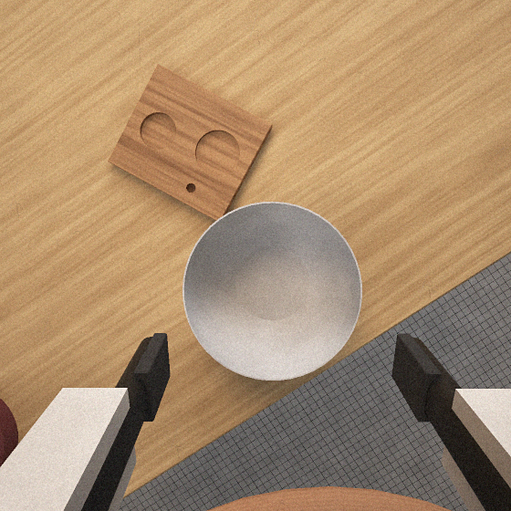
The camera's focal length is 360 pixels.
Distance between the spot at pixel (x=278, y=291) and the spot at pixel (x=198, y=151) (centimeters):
13.3 centimeters
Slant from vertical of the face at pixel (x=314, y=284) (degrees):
52°
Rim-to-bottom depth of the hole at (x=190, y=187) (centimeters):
0.6 centimeters
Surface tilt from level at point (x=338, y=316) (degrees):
63°
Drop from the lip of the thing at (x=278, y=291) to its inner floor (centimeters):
5.3 centimeters
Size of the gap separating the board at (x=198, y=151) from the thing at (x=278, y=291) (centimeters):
2.2 centimeters
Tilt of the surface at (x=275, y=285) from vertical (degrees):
90°
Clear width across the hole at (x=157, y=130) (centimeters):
3.0 centimeters
